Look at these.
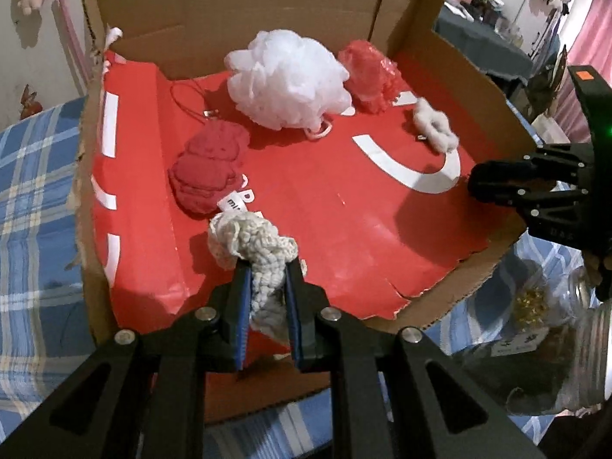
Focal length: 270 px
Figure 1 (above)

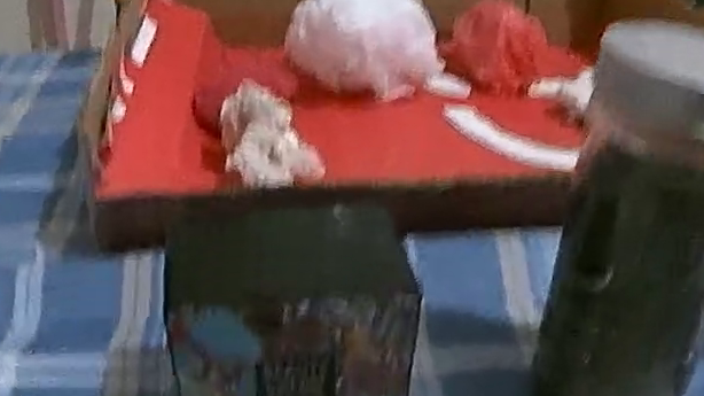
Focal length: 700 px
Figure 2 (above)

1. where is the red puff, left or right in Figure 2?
Right.
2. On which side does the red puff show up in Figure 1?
Left.
